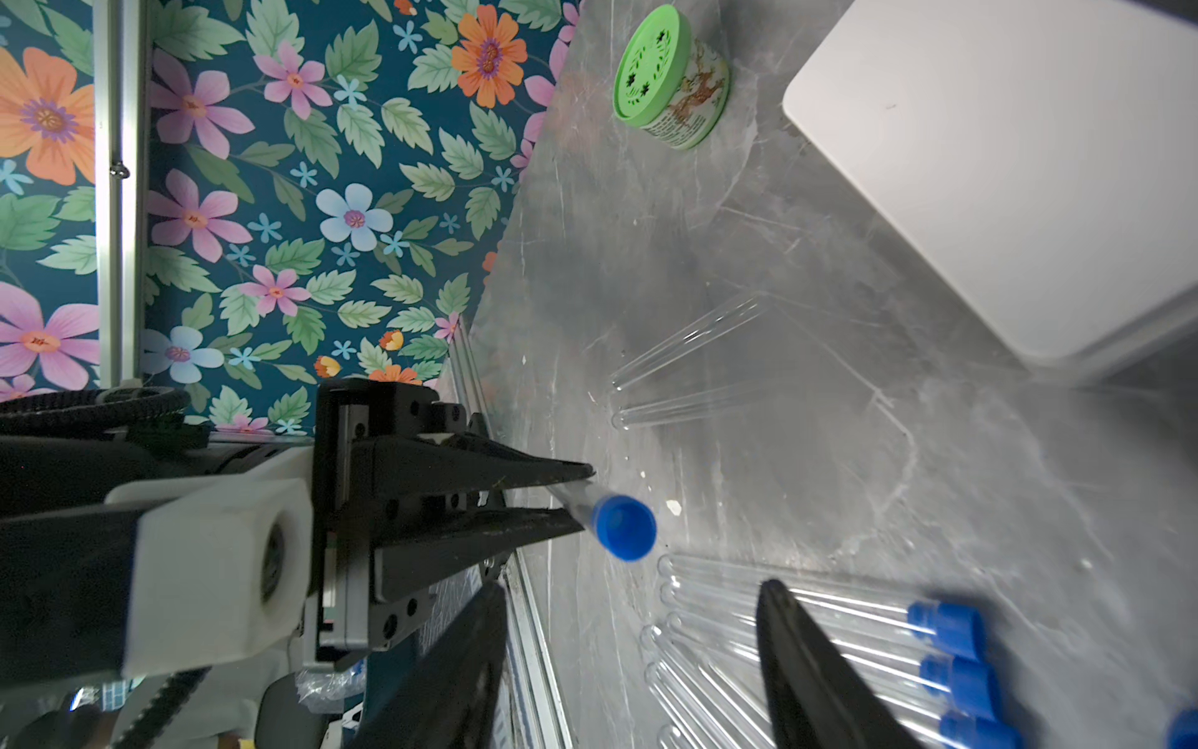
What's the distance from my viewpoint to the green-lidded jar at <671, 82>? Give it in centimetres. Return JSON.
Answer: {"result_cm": 25.8}
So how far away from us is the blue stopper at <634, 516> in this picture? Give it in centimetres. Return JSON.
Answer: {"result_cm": 16.1}
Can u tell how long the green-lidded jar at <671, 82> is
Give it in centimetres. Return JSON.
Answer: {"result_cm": 7.9}
